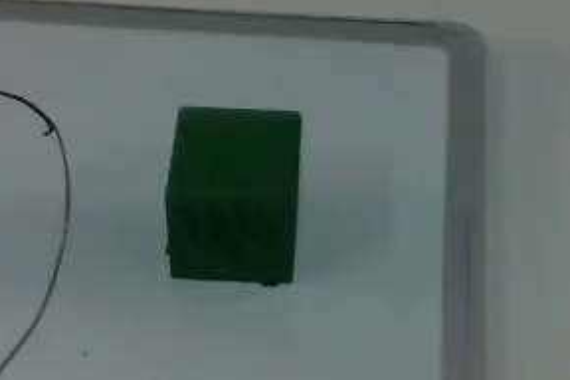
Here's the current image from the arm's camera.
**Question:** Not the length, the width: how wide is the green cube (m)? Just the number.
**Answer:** 0.048

